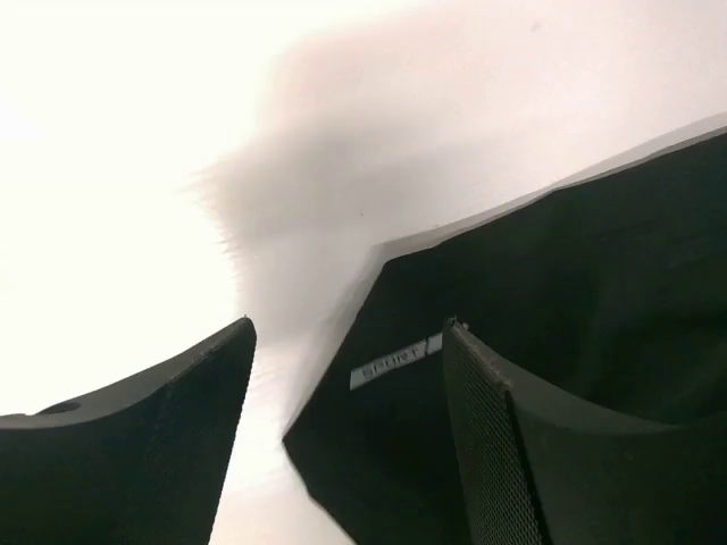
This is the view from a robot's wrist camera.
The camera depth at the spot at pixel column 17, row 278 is 19 centimeters.
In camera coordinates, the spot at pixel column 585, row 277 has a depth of 22 centimeters.
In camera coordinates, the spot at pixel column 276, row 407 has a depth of 23 centimeters.
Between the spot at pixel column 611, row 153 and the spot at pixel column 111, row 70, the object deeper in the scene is the spot at pixel column 611, row 153.
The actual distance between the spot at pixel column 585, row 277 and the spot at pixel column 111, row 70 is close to 23 centimeters.
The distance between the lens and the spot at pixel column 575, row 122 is 22 centimeters.
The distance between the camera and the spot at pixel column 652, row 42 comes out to 22 centimeters.
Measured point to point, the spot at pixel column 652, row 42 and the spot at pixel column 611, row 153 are 6 centimeters apart.
